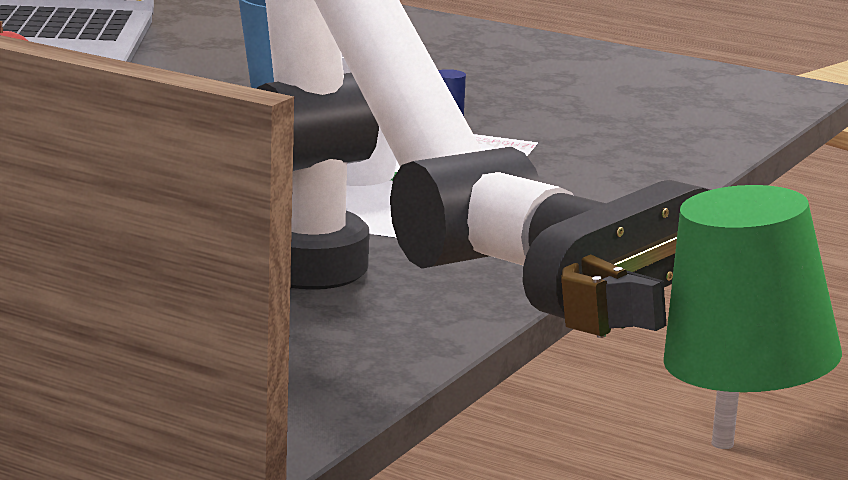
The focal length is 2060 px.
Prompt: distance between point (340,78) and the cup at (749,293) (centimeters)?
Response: The distance of point (340,78) from the cup at (749,293) is about 47 cm.

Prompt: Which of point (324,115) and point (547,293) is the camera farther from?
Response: Of point (324,115) and point (547,293), the one sitting further away is point (324,115).

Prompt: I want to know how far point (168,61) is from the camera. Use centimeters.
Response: The distance from the camera to point (168,61) comes out to 191 cm.

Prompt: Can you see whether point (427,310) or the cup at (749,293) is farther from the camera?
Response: Measured from the camera, the farther of point (427,310) and the cup at (749,293) is point (427,310).

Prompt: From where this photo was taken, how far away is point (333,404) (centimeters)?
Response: From the lens, point (333,404) is about 123 cm away.

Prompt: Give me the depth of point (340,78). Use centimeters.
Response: The estimated depth of point (340,78) from the camera is 138 cm.

